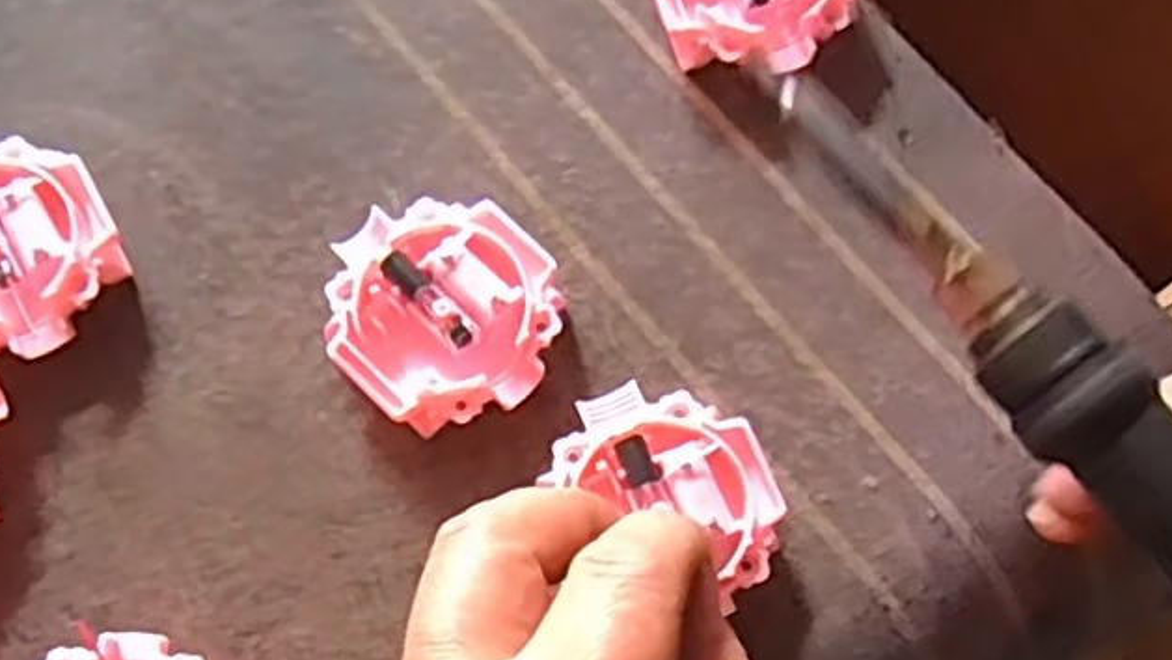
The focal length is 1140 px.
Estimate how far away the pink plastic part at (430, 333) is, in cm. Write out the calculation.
Opposite edges: (328, 316), (566, 316)
Actual size ~ 5.6 cm
Apparent size = 566 - 328 = 238 px
Distance = focal length * actual size / apparent size = 1140 * 5.6 / 238 = 26.8 cm
